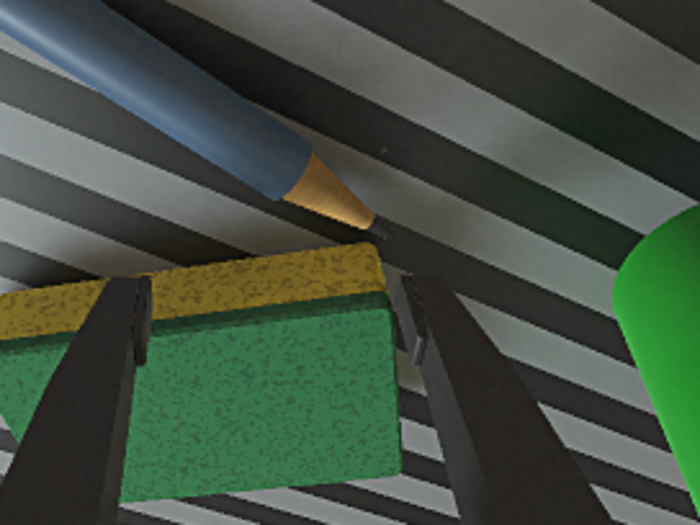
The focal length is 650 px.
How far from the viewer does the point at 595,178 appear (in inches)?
6.68

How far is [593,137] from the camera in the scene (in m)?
0.16

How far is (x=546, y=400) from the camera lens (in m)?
0.22

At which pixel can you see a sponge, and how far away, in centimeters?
(230,371), 16.0 centimeters

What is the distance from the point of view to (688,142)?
167mm

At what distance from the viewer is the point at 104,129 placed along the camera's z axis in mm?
142

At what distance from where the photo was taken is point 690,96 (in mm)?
159

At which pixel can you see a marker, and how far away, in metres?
(135, 70), 0.120 metres

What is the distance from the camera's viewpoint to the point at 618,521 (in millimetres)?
271
